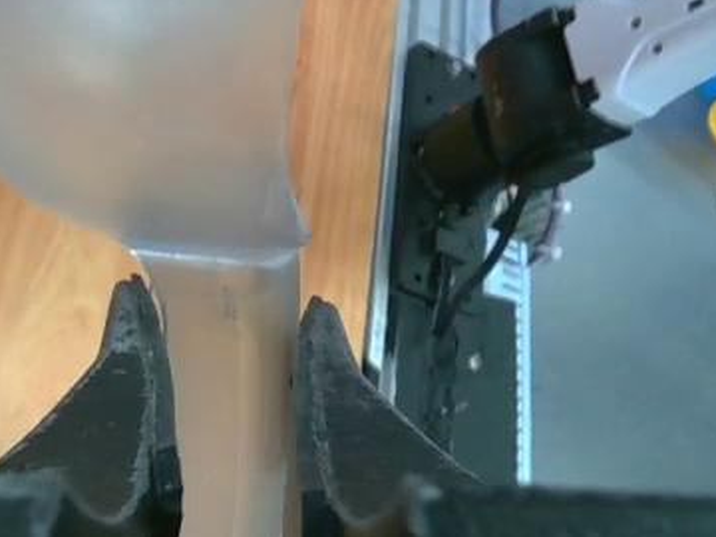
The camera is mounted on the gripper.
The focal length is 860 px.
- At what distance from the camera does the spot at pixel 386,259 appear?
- About 560 mm from the camera.
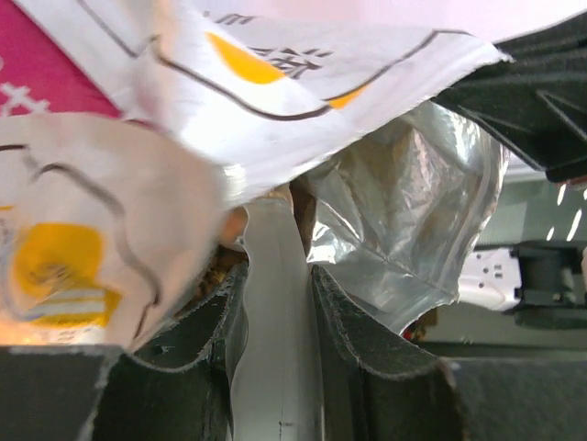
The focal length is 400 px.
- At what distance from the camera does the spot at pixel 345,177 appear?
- About 269 mm from the camera.
